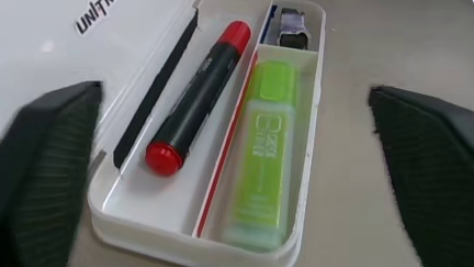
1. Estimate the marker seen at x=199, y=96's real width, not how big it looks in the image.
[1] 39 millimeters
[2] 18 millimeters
2
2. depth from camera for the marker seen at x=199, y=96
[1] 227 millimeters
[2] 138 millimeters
1
